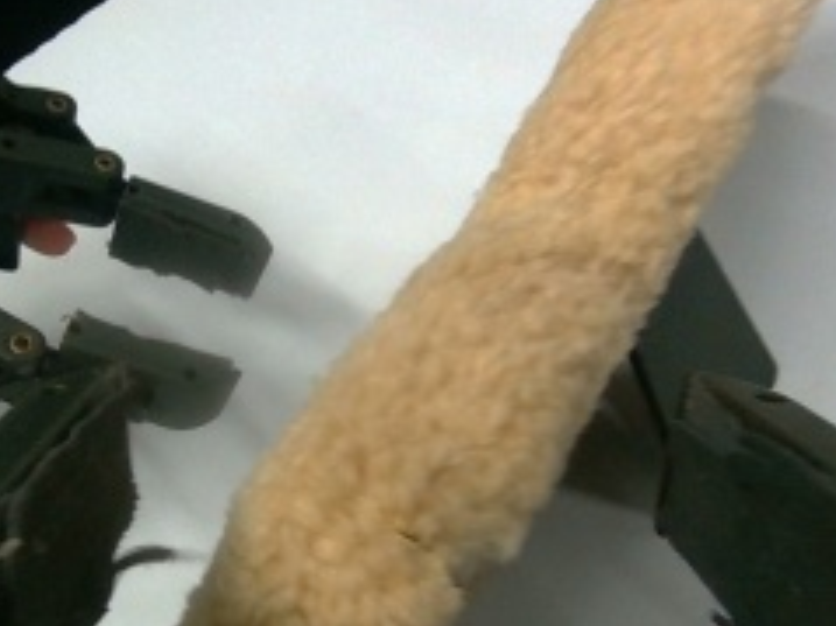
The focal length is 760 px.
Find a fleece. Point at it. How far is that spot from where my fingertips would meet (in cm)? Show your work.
Where the fingertips would meet: at (380, 424), depth: about 11.2 cm
Fleece: at (397, 491), depth: about 8.4 cm
Ahead = object depth - fingertip depth = 8.4 - 11.2 = -2.8 cm
Right of the fingertips: about 0.0 cm
Down from the fingertips: about 0.6 cm
Distance = sqrt(ahead^2 + right^2 + down^2) = sqrt((-2.8)^2 + 0.0^2 + 0.6^2) = 2.9 cm
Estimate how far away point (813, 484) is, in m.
0.07
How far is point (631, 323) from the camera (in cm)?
10.3
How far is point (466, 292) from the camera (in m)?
0.10
